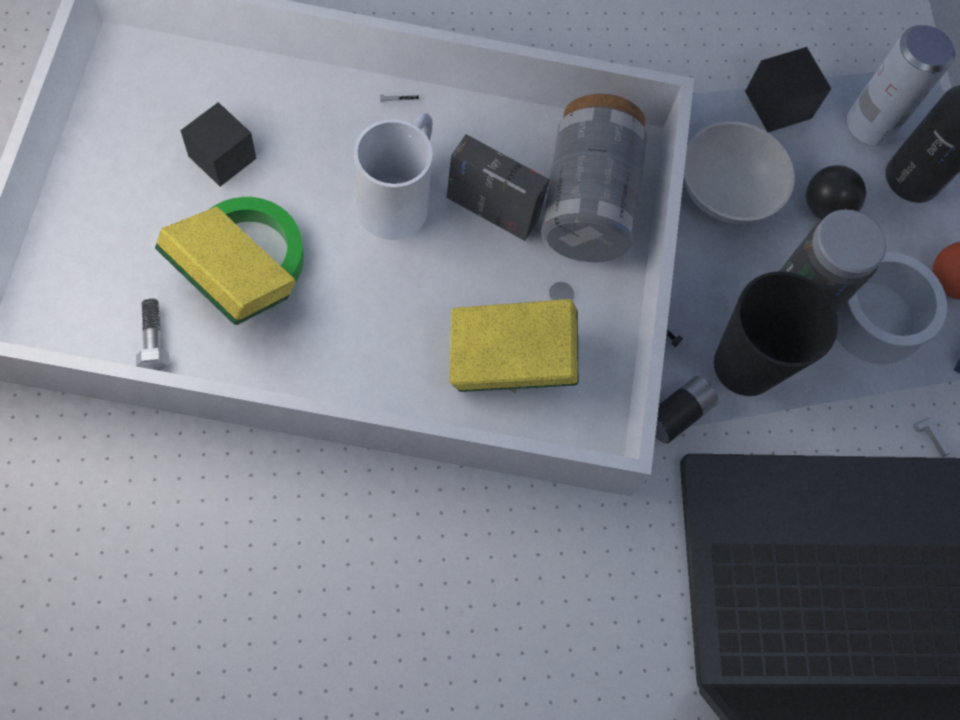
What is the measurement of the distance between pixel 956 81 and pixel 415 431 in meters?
1.555

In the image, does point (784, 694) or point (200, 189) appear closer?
point (784, 694)

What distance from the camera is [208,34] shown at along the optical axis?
1093 mm

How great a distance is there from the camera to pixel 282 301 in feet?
3.199

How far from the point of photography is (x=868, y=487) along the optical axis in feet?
3.220

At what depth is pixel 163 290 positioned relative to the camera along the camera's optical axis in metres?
1.001

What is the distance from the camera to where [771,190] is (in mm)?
1083

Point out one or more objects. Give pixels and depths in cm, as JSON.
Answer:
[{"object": "box", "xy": [496, 187], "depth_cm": 99.4}, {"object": "mug", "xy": [393, 163], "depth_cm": 103.5}]

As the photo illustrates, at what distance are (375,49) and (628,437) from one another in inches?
17.81

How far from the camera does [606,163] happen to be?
99.0 centimetres

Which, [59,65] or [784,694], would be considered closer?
[784,694]

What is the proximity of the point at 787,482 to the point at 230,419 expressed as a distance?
1.632 feet

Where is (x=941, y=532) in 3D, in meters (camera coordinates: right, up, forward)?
(0.411, -0.154, 0.972)

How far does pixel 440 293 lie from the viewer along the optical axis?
1.024 metres

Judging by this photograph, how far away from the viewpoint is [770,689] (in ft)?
2.942

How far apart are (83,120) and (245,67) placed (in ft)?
0.543

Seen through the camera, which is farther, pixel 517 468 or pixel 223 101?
pixel 223 101

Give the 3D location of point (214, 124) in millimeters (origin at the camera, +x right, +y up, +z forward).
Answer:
(-247, 219, 1016)
